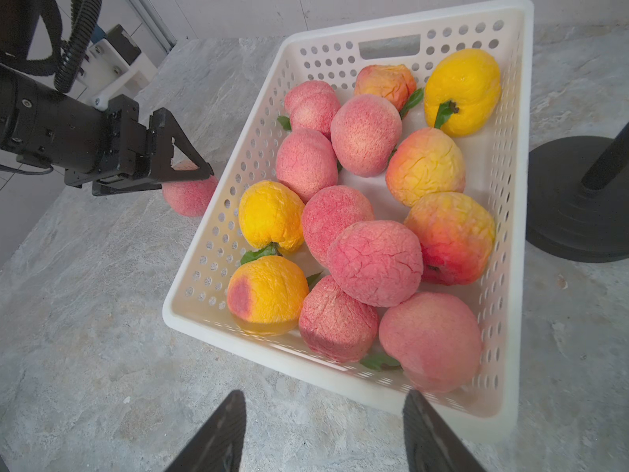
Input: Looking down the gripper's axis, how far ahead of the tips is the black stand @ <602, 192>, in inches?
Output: approx. 6.1in
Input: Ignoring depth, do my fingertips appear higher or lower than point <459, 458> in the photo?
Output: higher
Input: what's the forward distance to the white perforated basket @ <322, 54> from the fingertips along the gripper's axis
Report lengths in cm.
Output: approx. 32.5cm
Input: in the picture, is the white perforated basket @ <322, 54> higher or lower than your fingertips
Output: higher
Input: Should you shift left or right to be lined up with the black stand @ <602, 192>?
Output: right
